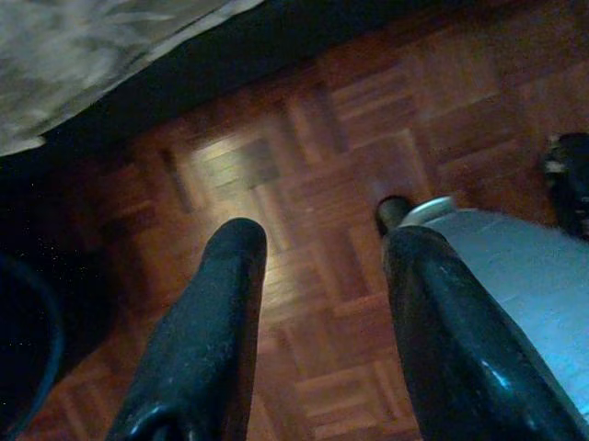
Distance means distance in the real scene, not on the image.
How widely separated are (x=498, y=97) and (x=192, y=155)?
0.532 metres

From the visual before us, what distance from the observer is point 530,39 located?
0.574m

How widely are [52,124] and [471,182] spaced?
616mm

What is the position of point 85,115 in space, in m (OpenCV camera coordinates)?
(-0.262, -0.130, 0.446)

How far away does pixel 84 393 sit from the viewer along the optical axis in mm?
805

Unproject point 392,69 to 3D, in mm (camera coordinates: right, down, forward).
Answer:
(153, -252, 609)

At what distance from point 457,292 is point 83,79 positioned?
42.5 centimetres

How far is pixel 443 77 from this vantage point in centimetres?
59.8

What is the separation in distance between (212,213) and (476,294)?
659mm

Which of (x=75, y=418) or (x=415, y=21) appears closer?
(x=415, y=21)

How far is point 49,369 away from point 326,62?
65.2 cm

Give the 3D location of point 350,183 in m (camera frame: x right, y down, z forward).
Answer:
(0.088, -0.067, 0.652)

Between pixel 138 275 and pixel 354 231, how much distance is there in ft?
1.468

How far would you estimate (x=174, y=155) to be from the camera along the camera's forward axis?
0.688 metres

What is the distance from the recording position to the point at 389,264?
0.324ft

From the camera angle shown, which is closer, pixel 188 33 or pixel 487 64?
pixel 188 33

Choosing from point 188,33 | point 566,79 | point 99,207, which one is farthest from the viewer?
point 99,207

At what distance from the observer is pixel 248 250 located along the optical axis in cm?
8.2

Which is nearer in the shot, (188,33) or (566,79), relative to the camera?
(188,33)

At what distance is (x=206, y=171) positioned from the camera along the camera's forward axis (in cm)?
68.7

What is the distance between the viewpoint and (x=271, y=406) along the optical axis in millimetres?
741

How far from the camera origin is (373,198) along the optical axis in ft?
2.135

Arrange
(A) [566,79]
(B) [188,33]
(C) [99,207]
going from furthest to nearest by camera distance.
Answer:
(C) [99,207]
(A) [566,79]
(B) [188,33]
